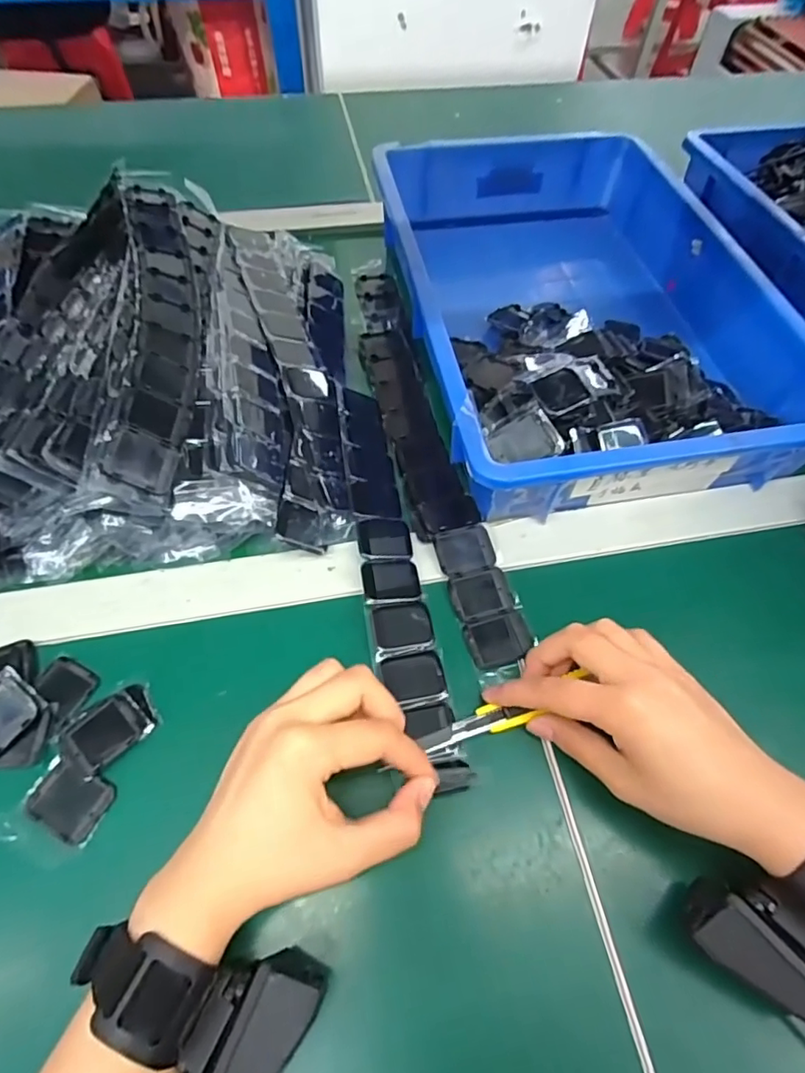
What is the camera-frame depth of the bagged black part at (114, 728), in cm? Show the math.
Opposite edges: (60, 757), (146, 689)
Physical size across the view ≈ 6.3 cm
Size in pixels = √((146 − 60)² + (757 − 689)²) = 110 px
Focal length ≈ 560 px
Depth = focal length × physical size / size in pixels = 560 × 6.3 / 110 = 32.1 cm
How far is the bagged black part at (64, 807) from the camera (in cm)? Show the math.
Opposite edges: (92, 769), (48, 830)
Physical size across the view ≈ 4.1 cm
Size in pixels = √((92 − 48)² + (830 − 769)²) = 75 px
Depth = focal length × physical size / size in pixels = 560 × 4.1 / 75 = 30.6 cm
